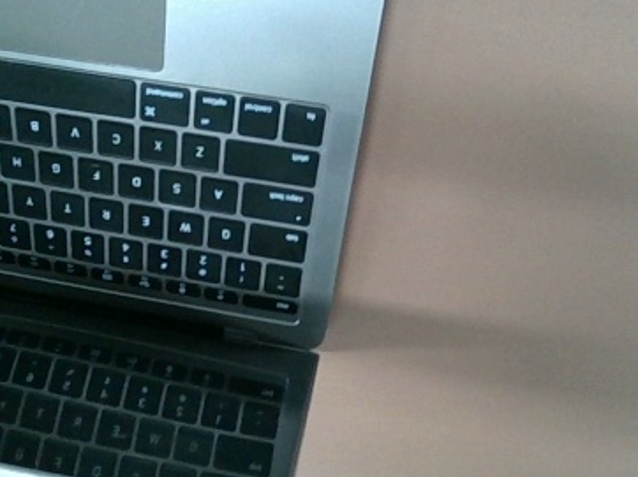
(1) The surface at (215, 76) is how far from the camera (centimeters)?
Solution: Maybe 28.2 cm.
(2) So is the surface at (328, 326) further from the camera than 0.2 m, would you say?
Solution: Yes
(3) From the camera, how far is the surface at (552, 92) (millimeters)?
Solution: Its depth is about 280 mm.
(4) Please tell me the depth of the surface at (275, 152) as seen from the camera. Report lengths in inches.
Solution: Its depth is about 11.5 in.
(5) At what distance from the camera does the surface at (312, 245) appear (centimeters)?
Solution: Maybe 31.0 cm.
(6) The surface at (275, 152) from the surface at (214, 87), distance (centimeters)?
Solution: The distance is about 3.7 cm.
